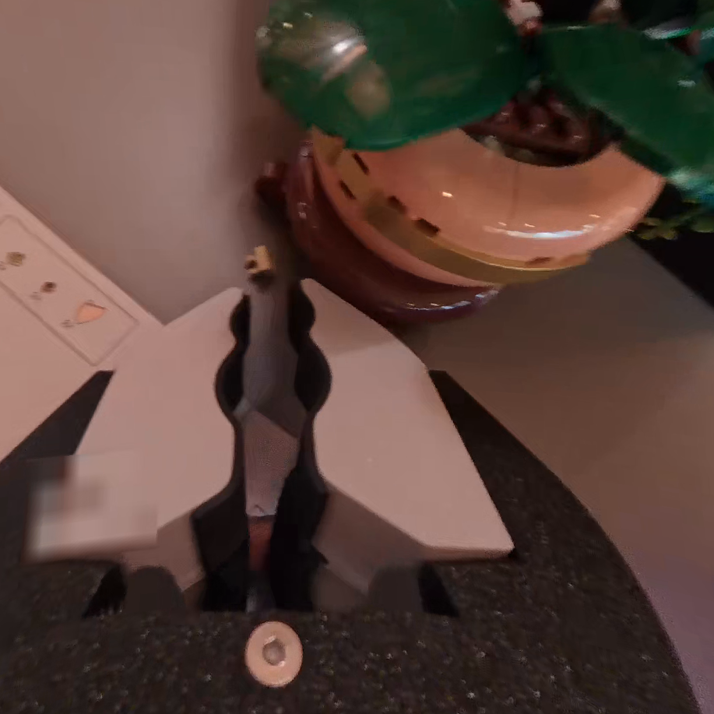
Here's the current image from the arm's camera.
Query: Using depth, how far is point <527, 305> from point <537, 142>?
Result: 9.0cm.
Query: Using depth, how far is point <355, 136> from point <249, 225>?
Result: 8.7cm.
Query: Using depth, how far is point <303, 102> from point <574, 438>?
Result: 14.6cm.
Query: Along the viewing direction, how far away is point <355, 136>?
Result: 7.3cm.
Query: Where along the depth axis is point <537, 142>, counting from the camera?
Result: 9.7cm.
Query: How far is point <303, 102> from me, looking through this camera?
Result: 7.0cm.
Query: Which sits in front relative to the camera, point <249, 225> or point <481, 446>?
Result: Point <481, 446>.
